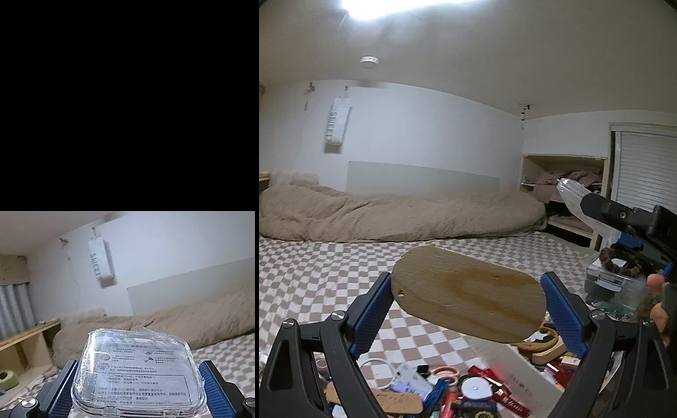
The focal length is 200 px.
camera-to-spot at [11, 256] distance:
5 ft.
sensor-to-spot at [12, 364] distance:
4 ft.
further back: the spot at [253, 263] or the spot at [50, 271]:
The spot at [50, 271].
